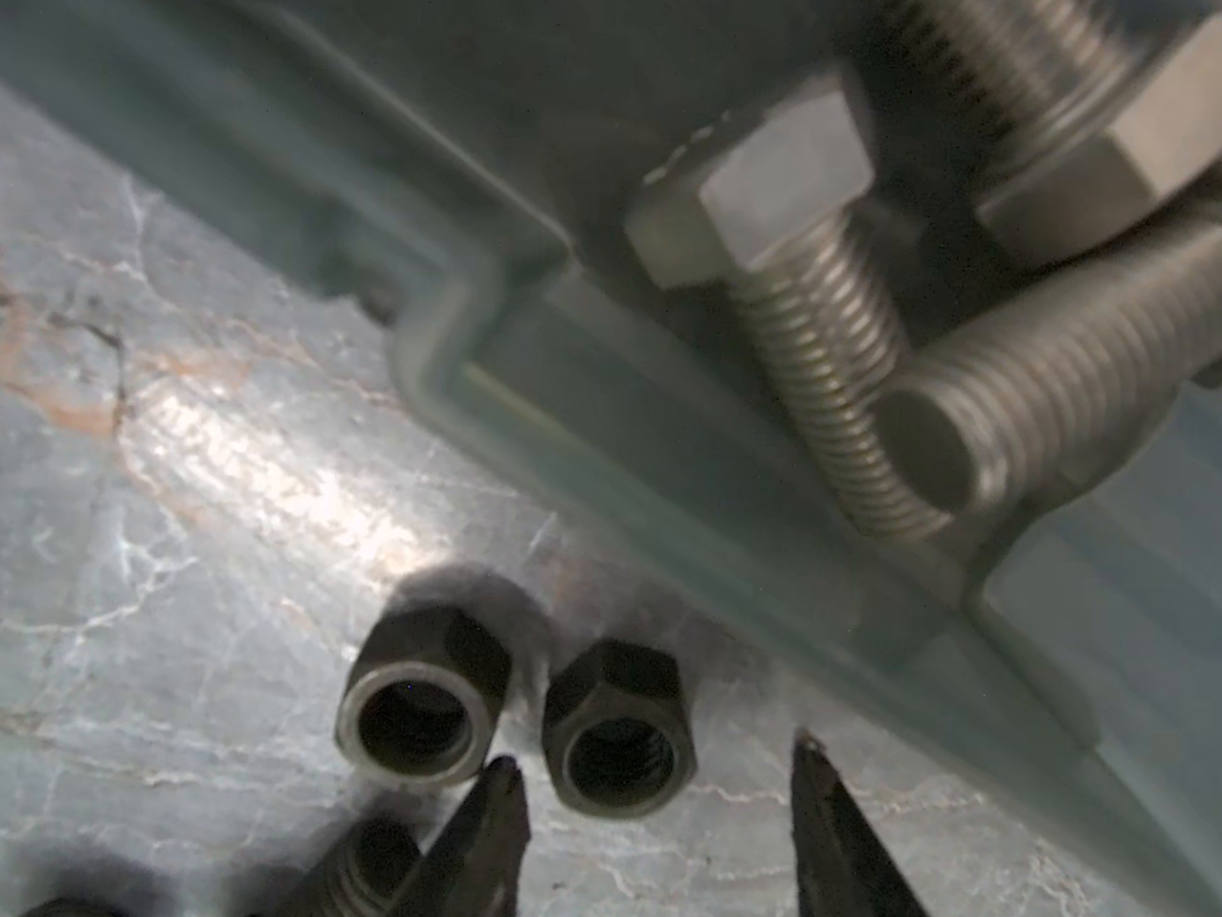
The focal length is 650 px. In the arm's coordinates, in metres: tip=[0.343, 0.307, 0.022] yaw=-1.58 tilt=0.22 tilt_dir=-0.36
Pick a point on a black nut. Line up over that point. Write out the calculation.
Black nut: at (621, 733)
Where the gripper would land: (675, 806)
Gap right in the picture ~ -0.008 m
Gap up in the picture ~ 0.006 m
Picture right, in the arm's axes = (cos(yaw), sin(yaw)) = (cos(-1.58), sin(-1.58)) = (-0.009, -1.000)
Picture up, in the arm's axes = (-sin(yaw), cos(yaw)) = (1.000, -0.009)
Move = gap right * picture right + gap up * picture up = -0.008 * (-0.009, -1.000) + 0.006 * (1.000, -0.009) = (0.006, 0.008) m
Goal = tip + move = (0.343, 0.307) + (0.006, 0.008) = (0.349, 0.315) m
Distance to move = sqrt(0.006**2 + 0.008**2) = 0.010 m
Lined up to begin with (within 0.02 m)? 0.010 < 0.02, so yes
